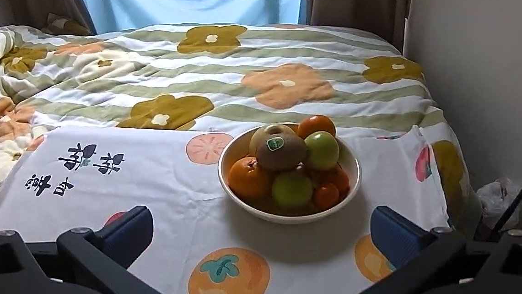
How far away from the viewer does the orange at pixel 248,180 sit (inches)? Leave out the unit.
16.7
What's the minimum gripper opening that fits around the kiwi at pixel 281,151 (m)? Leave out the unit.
0.046
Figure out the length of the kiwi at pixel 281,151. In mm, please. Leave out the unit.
65
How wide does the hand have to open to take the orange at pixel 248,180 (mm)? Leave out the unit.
58
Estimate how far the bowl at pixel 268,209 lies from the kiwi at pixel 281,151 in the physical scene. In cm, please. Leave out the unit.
7.8
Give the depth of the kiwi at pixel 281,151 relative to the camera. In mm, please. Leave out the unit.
417
